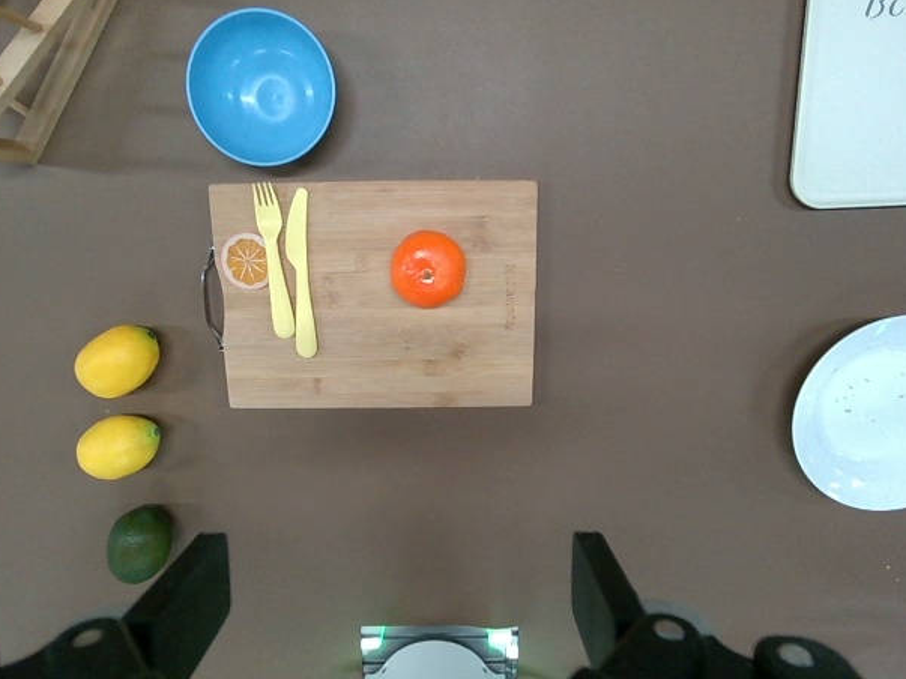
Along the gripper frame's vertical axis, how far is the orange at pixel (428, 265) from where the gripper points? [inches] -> up by 3.3
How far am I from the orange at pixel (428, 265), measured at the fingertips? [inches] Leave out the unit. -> 15.8
